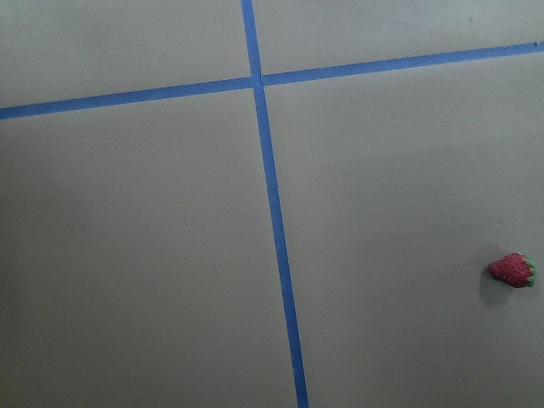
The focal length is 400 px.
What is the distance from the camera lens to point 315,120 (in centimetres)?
35.9

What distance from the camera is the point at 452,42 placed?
0.37m

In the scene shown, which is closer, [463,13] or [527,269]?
[527,269]

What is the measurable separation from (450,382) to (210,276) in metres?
0.24

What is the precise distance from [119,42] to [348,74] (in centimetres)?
20.7

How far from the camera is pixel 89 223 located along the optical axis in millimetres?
349

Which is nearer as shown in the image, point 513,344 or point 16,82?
point 16,82

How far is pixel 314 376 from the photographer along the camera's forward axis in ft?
1.18

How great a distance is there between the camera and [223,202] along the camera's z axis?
0.35m

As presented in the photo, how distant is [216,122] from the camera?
354 mm

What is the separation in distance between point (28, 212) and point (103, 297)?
99mm

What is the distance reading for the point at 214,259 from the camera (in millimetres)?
355

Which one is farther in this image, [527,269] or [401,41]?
[401,41]

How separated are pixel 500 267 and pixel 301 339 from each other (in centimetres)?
19.0

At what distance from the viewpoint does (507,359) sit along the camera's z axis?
0.37 m

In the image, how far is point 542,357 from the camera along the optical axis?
0.37 metres

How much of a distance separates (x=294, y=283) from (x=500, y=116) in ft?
0.81

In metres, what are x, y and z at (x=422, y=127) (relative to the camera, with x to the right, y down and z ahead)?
(0.138, -0.073, 0.364)

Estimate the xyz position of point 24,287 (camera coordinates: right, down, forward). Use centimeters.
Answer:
(-21.8, 7.2, 34.6)

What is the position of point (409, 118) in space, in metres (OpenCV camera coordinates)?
(0.126, -0.081, 0.364)

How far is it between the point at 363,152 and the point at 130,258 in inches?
9.06
